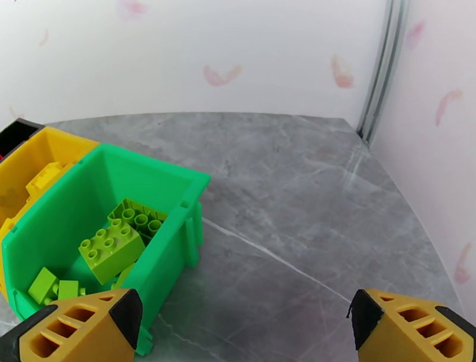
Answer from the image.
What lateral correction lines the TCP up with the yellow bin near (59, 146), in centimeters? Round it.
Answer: 22 centimeters to the left
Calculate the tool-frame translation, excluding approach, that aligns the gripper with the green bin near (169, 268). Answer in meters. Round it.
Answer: 0.06 meters to the left, 0.05 meters down
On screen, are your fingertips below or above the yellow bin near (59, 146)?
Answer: below
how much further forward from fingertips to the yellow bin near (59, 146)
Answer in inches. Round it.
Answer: 6 inches
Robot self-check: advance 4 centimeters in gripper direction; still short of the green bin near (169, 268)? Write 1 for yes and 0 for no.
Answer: 1
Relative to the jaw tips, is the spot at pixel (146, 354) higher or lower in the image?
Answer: lower
